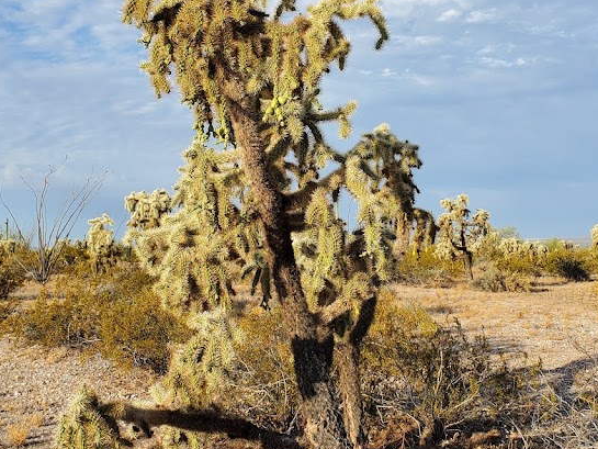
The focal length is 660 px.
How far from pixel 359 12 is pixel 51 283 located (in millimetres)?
20231

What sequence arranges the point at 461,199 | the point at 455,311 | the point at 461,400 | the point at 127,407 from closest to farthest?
the point at 127,407
the point at 461,400
the point at 455,311
the point at 461,199

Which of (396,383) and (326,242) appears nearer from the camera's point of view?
(326,242)

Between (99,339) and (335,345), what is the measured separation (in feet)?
27.1

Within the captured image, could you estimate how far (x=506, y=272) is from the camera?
23.1m

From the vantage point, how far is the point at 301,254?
5.55 meters

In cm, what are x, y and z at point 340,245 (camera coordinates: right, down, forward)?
(32, 15, 494)

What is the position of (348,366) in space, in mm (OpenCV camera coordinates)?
(426, 1187, 5643)

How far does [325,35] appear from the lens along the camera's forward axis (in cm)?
474

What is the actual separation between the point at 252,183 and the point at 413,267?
66.8 feet

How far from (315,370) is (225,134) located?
1.94m

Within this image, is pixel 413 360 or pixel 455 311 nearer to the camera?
pixel 413 360

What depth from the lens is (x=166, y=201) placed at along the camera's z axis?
13.7 meters

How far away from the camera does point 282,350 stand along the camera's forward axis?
822cm

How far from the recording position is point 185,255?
16.6 ft

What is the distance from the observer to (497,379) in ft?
24.8

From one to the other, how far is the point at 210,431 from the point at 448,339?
4165 mm

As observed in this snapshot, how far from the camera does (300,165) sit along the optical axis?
5274mm

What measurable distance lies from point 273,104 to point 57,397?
7455mm

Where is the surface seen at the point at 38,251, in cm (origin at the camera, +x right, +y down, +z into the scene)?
(-934, 94, 2471)

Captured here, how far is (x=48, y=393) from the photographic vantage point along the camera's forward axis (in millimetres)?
10713

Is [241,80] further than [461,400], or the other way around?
[461,400]

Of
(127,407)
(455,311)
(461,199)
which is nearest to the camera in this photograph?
(127,407)
